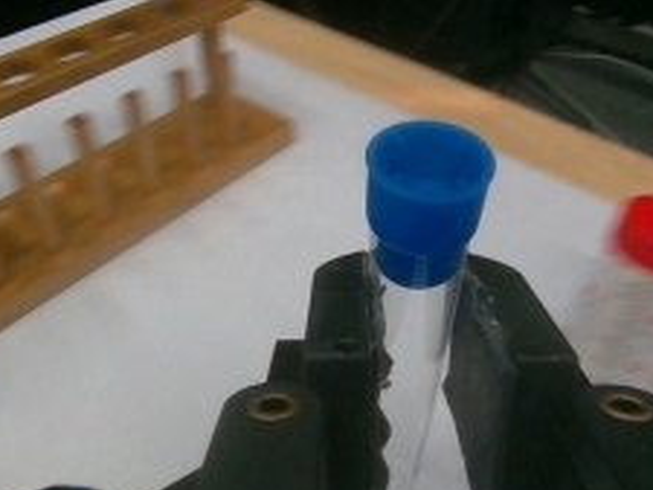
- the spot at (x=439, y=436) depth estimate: 25.0 centimeters
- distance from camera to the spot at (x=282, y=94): 45.4 centimeters
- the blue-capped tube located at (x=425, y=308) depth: 7.7 centimeters
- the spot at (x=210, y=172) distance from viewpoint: 36.0 centimeters
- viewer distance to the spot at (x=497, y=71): 169.9 centimeters
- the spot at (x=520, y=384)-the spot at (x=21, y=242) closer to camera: the spot at (x=520, y=384)
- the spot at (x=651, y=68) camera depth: 182.1 centimeters
